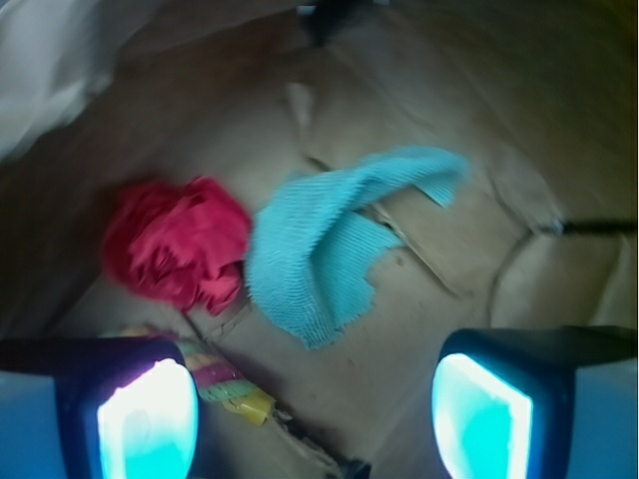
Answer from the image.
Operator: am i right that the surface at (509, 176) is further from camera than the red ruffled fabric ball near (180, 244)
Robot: yep
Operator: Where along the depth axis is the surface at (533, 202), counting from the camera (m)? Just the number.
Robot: 0.166
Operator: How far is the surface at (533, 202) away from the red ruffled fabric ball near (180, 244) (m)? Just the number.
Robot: 0.173
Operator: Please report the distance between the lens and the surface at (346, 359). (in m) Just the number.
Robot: 0.169
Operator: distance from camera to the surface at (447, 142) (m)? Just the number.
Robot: 0.170
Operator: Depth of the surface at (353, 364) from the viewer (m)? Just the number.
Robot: 0.169
